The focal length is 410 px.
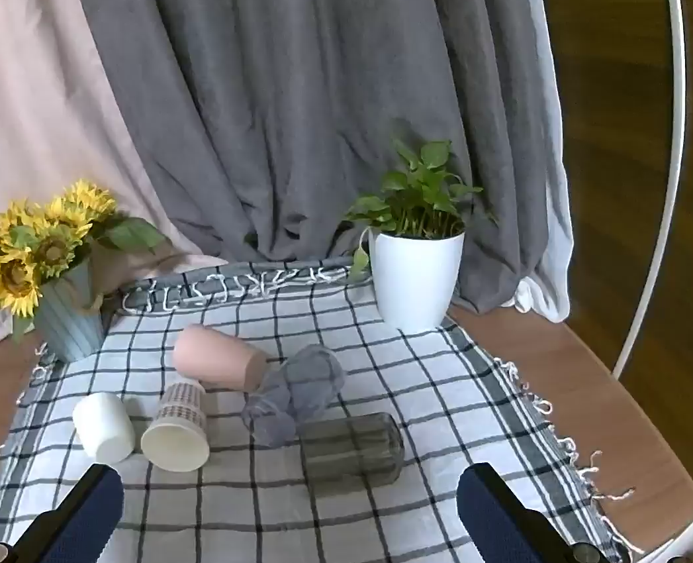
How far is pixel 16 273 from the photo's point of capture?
39.7 centimetres

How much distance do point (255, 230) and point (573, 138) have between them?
0.543 meters

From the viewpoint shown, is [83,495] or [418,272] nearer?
[83,495]

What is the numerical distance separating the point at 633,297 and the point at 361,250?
0.391 meters

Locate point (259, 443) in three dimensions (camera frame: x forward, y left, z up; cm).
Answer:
(41.1, 9.2, -17.5)

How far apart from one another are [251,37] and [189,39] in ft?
0.309

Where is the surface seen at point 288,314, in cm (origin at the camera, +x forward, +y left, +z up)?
(64.4, 9.1, -5.3)

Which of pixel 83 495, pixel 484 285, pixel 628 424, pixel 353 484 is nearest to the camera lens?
pixel 83 495

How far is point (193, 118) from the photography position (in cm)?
53.5

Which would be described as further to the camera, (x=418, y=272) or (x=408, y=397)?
(x=418, y=272)

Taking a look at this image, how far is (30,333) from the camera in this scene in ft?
2.068

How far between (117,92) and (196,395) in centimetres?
51.3

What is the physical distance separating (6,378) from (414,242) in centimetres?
69.5

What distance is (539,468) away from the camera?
369 millimetres

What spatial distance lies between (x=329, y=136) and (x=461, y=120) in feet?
0.649

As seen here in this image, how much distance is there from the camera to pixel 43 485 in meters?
0.328

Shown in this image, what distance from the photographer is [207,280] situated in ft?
2.228

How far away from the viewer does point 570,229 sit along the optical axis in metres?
0.583

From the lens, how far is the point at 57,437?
15.55 inches

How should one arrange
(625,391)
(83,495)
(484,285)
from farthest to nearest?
(484,285) → (625,391) → (83,495)

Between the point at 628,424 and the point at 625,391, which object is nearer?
the point at 628,424

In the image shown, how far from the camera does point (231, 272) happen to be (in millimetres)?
695

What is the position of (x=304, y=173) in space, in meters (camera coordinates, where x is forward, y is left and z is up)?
(0.597, 0.060, 0.162)
